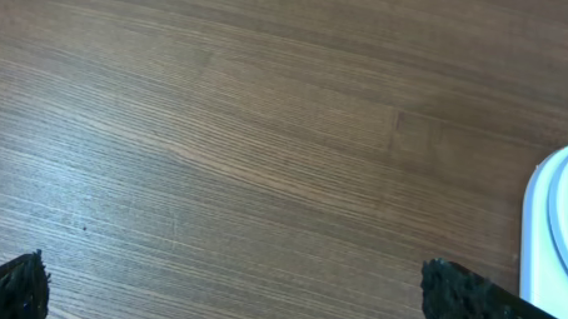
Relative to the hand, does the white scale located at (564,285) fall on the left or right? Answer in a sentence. In the photo, the white scale located at (564,285) is found to the right of the gripper.
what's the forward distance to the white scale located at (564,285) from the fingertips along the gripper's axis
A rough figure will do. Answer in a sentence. For the fingertips to be even with the white scale located at (564,285), the arm must advance 0.12 meters.
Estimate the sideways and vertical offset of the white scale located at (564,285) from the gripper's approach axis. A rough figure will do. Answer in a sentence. In the gripper's own frame, pointing the fingers straight at the white scale located at (564,285) calls for a shift of 0.21 meters right and 0.13 meters down.
